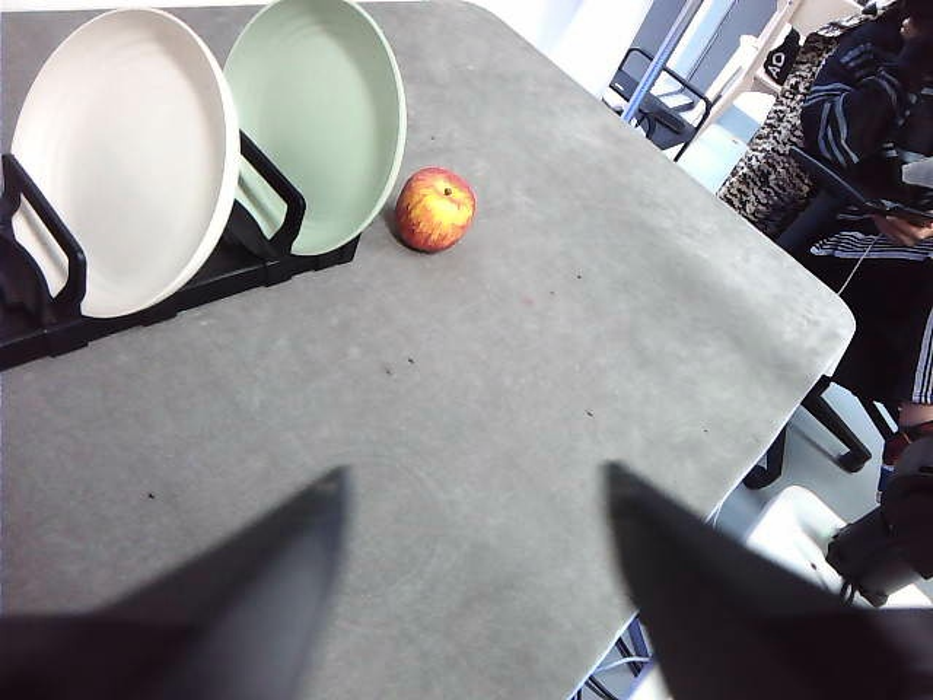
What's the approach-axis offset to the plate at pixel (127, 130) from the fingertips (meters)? Approximately 0.362m.
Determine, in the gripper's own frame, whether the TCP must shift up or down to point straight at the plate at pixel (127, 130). Up.
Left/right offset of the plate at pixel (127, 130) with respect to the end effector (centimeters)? 23.8cm left.
